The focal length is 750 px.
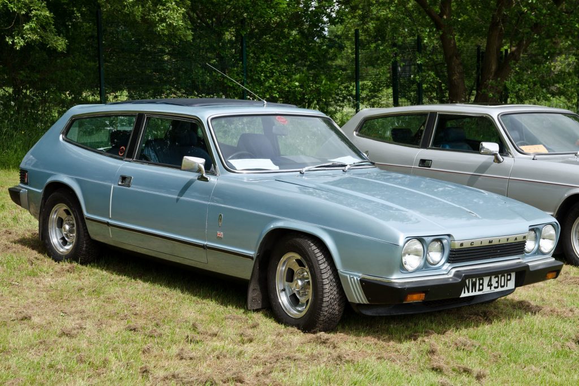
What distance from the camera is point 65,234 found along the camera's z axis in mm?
7359

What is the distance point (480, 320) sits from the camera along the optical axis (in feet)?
18.3

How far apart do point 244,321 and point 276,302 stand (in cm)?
28

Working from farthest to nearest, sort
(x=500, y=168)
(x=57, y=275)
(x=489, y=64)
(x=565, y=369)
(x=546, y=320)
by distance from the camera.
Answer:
(x=489, y=64), (x=500, y=168), (x=57, y=275), (x=546, y=320), (x=565, y=369)

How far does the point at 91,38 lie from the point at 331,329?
11.5m

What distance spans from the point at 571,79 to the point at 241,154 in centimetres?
1282

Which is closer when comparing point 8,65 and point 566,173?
point 566,173

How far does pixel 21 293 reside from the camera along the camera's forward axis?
6.18 metres

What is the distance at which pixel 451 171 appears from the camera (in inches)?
332

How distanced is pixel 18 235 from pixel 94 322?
351 centimetres

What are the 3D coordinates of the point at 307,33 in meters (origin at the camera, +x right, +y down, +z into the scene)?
(0.43, -3.84, 18.00)

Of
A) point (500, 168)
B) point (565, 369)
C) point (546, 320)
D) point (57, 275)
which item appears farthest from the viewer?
point (500, 168)

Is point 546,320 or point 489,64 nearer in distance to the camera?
point 546,320

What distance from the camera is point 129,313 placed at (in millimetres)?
5617

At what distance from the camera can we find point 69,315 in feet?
18.3

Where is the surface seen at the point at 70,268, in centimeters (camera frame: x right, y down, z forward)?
(-203, 70, 698)

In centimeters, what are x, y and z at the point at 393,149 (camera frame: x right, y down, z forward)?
(127, -53, 918)

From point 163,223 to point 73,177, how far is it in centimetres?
143

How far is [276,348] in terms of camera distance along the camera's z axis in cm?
486

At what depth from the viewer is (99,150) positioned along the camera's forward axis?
7.05 meters

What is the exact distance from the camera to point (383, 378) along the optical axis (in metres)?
4.39

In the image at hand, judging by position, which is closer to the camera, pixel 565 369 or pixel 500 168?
pixel 565 369

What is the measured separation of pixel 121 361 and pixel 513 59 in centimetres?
1464
